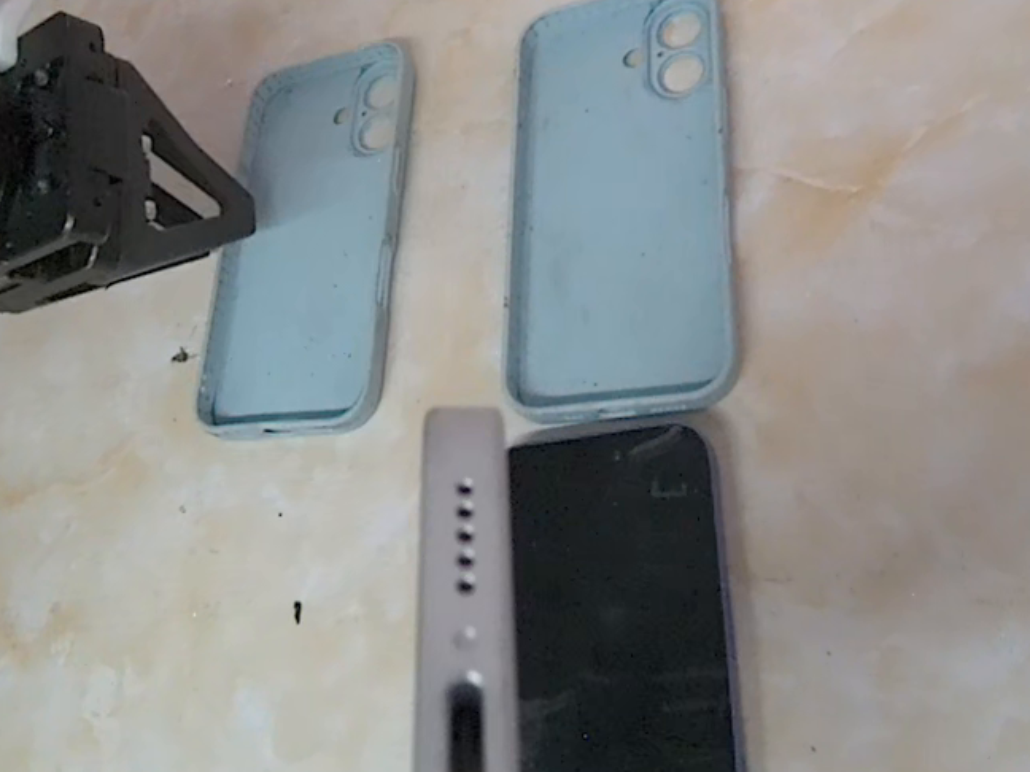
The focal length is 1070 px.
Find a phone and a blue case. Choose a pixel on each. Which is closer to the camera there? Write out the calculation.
Phone: pixel (631, 739), depth ~ 28.6 cm
Blue case: pixel (622, 183), depth ~ 36.1 cm
Comparison: 28.6 < 36.1
Closer: phone
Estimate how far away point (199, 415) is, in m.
0.399
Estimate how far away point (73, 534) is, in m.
0.405
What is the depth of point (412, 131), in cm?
41.2
